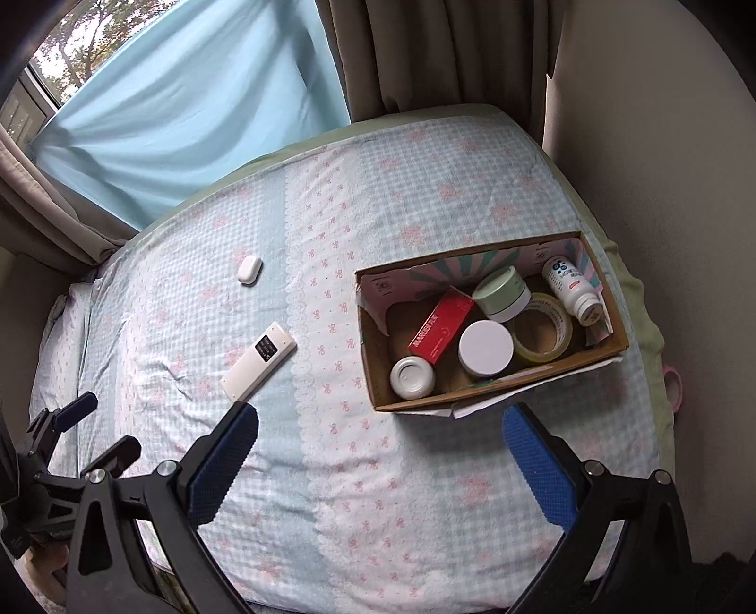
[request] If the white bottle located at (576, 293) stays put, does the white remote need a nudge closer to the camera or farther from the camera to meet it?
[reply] closer
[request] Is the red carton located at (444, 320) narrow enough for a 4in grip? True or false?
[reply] true
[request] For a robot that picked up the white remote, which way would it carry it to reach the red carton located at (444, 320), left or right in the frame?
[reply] right
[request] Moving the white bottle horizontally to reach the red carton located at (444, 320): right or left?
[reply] left
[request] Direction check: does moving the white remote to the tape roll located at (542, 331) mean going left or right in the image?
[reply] right
